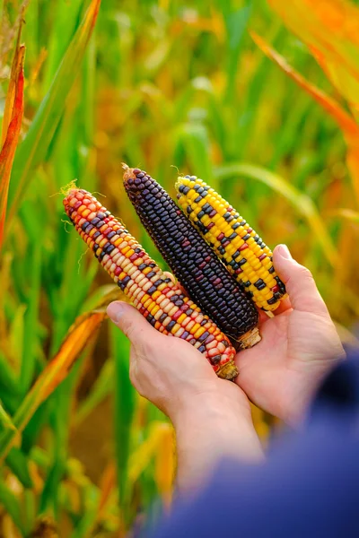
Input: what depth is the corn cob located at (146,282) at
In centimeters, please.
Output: About 66.1 cm.
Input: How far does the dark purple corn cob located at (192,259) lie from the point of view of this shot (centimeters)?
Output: It's about 67.7 cm away.
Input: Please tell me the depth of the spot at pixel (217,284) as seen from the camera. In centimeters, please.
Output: I'd estimate 67.9 cm.
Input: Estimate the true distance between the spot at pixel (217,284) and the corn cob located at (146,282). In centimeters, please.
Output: Straight line: 5.6 cm.
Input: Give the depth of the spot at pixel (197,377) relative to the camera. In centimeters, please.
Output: 61.3 cm, roughly.
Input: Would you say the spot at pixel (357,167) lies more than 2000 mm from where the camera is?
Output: Nope.
